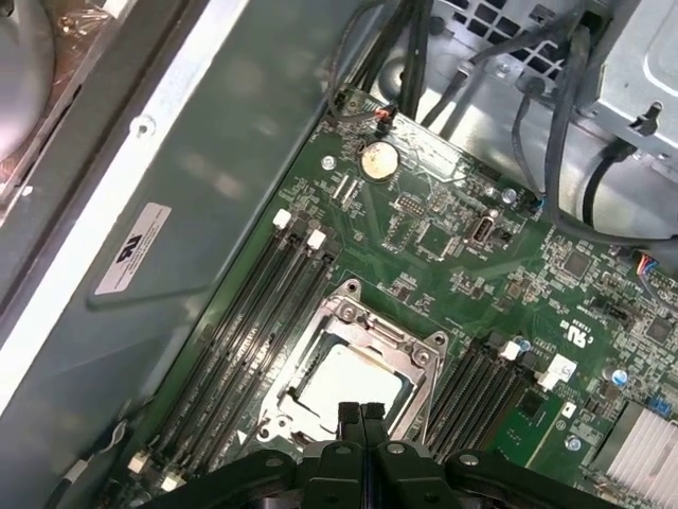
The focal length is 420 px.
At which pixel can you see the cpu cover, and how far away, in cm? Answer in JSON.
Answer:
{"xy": [395, 334], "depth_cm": 22.4}

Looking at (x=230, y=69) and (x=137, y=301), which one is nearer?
(x=230, y=69)

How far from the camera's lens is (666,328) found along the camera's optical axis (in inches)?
8.98

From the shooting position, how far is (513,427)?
0.702 ft

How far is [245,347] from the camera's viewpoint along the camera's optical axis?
0.229m

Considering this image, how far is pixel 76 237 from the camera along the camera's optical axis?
8.3 cm

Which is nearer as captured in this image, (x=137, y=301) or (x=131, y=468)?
(x=137, y=301)

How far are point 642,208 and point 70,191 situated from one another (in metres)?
0.283

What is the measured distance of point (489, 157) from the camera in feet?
0.801

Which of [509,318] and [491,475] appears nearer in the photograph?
[491,475]

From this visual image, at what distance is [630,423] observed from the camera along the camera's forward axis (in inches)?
8.73

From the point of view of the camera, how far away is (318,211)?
23.1 cm

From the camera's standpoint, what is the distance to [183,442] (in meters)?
0.228

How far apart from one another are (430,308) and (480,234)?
0.155 ft

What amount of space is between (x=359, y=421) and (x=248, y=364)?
0.354 ft

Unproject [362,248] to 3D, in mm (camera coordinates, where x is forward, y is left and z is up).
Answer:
(231, -14, 6)

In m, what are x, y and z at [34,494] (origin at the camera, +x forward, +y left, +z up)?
(0.163, 0.118, -0.092)

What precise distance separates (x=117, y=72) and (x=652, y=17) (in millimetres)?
177
